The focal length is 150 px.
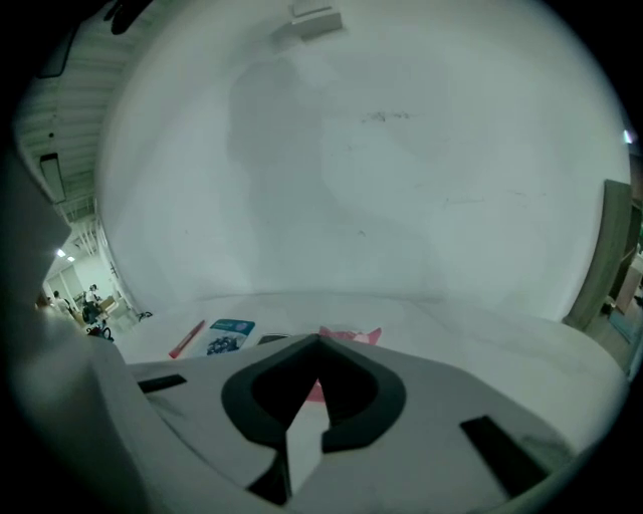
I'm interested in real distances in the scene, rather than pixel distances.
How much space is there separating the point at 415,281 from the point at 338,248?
0.525ft

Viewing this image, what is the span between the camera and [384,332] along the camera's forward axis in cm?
20.5

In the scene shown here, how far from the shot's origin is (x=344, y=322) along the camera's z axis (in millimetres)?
243

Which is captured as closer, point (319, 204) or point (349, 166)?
point (349, 166)

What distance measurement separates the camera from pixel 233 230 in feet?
1.08

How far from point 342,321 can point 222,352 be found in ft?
0.72

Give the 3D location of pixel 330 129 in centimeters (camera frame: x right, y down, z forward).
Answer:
(1.8, -20.3, 19.9)

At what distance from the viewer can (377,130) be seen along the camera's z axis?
0.18m

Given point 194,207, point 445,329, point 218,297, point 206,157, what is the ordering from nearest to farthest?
point 445,329 < point 206,157 < point 194,207 < point 218,297

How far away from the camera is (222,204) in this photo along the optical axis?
311mm

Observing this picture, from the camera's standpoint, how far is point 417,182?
197 mm

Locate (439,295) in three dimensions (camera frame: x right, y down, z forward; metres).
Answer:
(0.226, 0.074, 0.235)

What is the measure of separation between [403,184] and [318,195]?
0.458 feet

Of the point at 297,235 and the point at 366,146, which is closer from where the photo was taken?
the point at 366,146

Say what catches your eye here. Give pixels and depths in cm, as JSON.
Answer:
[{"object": "red sachet", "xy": [353, 334], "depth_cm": 21.5}]

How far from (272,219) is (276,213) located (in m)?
0.02

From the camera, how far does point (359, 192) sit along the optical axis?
0.23 metres

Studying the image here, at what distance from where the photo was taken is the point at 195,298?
470 mm
